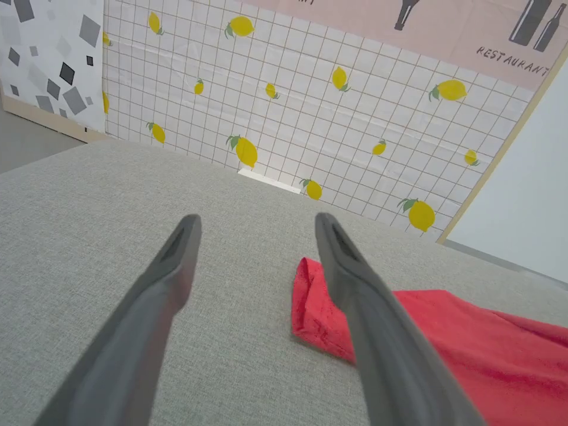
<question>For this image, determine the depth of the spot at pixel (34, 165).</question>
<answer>32.7 centimetres</answer>
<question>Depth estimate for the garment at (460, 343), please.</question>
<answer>26.8 centimetres</answer>
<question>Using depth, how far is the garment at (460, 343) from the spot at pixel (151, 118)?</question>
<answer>98.1 centimetres</answer>
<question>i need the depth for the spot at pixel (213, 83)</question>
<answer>83.6 centimetres</answer>
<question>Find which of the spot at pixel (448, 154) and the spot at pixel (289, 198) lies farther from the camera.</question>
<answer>the spot at pixel (448, 154)</answer>
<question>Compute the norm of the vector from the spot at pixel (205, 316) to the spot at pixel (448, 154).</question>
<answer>80.4 centimetres</answer>
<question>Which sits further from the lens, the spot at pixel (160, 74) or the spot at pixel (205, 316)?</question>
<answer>the spot at pixel (160, 74)</answer>
